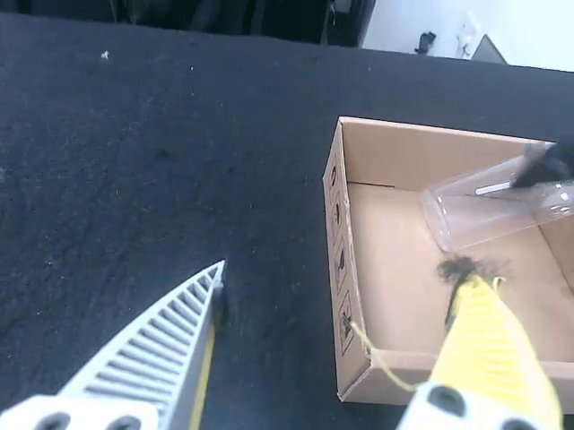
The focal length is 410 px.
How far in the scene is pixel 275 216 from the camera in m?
0.270

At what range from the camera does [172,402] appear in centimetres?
8.2

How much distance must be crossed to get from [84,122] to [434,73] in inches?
13.00

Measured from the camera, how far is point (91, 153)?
29.7cm

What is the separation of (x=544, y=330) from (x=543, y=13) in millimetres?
1180

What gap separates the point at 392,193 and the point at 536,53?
111.3cm

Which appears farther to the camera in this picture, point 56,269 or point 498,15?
point 498,15

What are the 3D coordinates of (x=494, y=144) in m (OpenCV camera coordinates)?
(0.138, -0.041, 0.260)

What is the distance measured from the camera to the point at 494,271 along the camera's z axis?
25.7 centimetres

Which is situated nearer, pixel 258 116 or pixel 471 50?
pixel 258 116

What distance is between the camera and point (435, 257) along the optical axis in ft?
0.856

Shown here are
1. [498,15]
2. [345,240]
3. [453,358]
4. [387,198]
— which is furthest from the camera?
[498,15]

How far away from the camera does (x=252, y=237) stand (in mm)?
256

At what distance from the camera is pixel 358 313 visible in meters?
0.182

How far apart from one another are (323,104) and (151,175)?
0.541 feet

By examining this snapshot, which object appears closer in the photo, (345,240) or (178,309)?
(178,309)

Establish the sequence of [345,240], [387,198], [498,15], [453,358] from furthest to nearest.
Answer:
1. [498,15]
2. [387,198]
3. [345,240]
4. [453,358]

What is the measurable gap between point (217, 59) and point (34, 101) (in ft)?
0.533

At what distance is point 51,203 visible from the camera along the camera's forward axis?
0.861 feet

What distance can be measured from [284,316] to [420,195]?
141 millimetres

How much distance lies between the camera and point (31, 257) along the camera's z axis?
235 mm

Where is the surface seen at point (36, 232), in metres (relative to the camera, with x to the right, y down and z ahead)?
(-0.144, 0.014, 0.246)

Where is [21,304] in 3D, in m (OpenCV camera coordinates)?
(-0.134, 0.050, 0.216)
